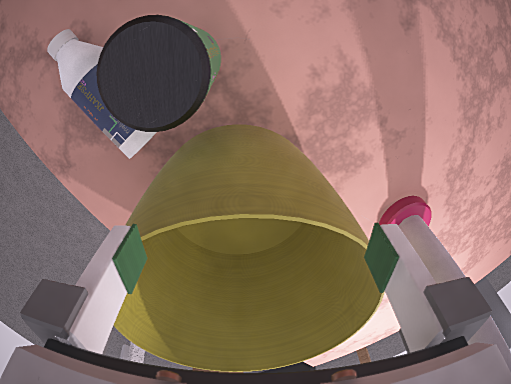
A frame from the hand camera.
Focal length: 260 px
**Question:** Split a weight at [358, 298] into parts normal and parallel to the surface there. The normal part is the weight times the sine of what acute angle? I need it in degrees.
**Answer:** 1

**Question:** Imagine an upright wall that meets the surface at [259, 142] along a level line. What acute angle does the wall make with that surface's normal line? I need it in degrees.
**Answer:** 85

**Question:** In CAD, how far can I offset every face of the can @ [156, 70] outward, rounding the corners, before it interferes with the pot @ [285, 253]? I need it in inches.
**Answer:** 1.2

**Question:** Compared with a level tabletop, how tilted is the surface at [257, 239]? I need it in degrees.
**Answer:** 0

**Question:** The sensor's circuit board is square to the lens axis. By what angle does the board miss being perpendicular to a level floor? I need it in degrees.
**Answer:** 57

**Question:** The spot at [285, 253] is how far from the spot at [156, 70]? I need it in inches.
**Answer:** 10.8

